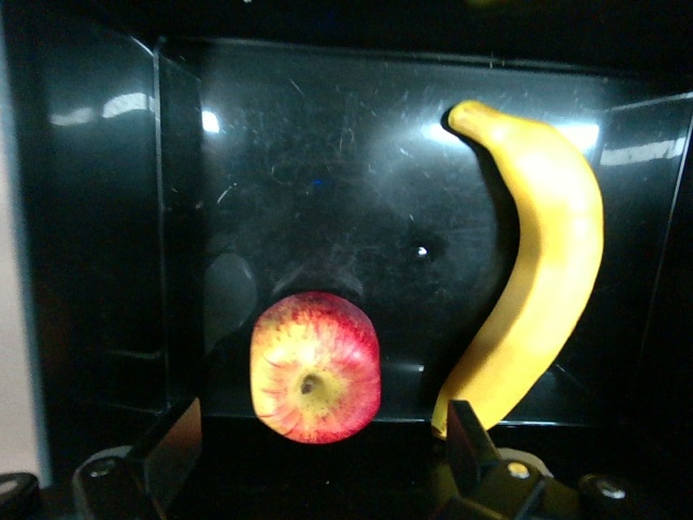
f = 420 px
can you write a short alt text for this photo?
a red and yellow apple and a banana sit in a shiny black bin in front of a robot gripper.
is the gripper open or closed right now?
it's open
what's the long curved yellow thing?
a banana
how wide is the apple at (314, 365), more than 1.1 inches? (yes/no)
Yes
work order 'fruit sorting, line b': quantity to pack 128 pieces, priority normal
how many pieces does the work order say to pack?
128 pieces
